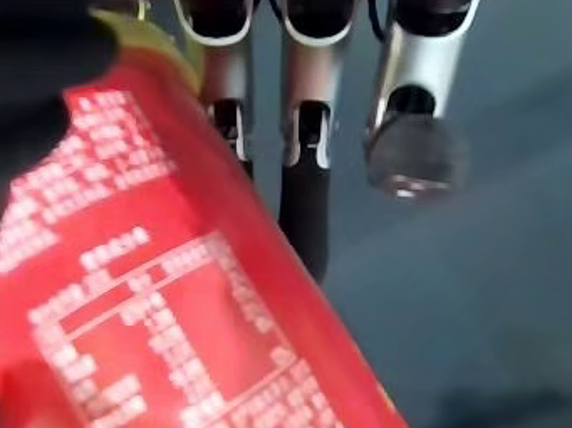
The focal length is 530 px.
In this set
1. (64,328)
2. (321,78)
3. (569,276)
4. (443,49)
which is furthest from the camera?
(569,276)

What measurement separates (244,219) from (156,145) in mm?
21

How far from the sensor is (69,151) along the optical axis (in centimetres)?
9.2

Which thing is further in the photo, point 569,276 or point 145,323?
point 569,276

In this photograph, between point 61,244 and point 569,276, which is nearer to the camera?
point 61,244

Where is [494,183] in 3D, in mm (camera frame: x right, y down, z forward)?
(146, -21, 382)

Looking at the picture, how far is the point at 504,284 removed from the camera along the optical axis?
397 mm

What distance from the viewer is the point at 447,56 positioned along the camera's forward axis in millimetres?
125

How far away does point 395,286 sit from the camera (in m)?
0.413

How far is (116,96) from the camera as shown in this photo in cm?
10.0

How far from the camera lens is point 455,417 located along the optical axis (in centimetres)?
42.8

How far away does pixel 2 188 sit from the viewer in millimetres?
52

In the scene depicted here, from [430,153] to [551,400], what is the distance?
0.365m

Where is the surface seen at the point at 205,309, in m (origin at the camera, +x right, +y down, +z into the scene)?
(-0.014, 0.016, 0.087)

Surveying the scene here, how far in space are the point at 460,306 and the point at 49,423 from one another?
37.0 centimetres

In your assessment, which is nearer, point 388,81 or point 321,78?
point 388,81

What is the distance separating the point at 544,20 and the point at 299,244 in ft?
0.922

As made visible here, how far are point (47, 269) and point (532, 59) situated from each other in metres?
0.356

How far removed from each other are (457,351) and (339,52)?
0.329 metres

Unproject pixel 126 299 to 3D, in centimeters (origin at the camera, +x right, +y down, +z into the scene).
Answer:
(-2.6, 1.4, 8.6)

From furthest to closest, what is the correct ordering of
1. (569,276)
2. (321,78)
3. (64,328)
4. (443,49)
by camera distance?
(569,276) → (321,78) → (443,49) → (64,328)

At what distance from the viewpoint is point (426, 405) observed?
0.432 m

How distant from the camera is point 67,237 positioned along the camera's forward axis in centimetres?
8.8
